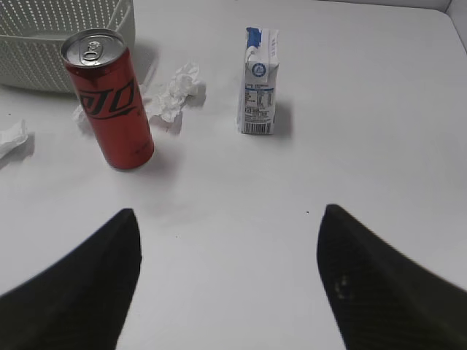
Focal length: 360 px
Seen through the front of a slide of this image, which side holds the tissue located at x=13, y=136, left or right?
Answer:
left
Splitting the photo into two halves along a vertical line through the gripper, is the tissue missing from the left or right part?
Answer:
right
